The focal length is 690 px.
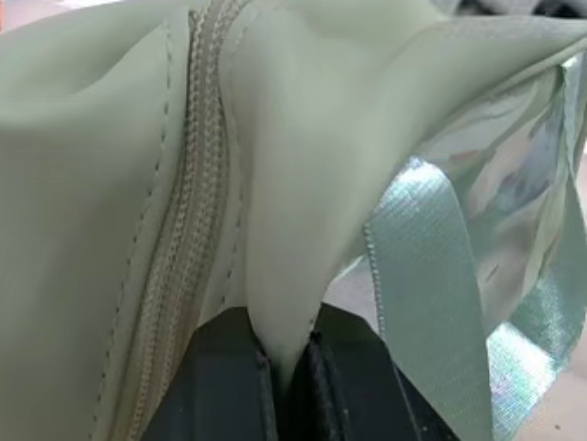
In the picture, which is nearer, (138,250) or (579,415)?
(138,250)

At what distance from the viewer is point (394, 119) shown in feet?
0.32

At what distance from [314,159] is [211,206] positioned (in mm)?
18

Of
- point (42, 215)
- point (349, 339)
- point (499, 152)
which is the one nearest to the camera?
point (349, 339)

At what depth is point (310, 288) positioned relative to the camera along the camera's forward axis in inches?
3.39

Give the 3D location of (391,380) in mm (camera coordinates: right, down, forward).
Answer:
(10, 17, 72)

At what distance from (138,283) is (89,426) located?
0.03 metres

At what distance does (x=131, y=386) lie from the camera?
103 mm

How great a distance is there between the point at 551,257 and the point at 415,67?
0.383 feet

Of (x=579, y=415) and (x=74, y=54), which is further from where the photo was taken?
(x=579, y=415)

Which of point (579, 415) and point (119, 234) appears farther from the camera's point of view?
point (579, 415)

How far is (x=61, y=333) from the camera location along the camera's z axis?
0.10 meters

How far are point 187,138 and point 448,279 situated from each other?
0.05 meters

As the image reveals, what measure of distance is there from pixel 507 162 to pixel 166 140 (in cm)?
8.1

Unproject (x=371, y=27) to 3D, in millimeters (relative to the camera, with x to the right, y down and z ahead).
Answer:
(12, -30, 112)

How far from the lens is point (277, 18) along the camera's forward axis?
106 mm

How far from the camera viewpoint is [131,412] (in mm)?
103

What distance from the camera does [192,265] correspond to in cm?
10.0

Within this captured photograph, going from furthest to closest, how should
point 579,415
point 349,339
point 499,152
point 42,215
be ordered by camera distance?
point 579,415
point 499,152
point 42,215
point 349,339

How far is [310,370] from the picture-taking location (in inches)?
3.05

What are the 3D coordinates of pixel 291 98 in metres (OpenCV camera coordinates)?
(0.000, -0.016, 0.096)

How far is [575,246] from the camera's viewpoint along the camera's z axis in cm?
21.0

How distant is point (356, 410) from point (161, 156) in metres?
0.05
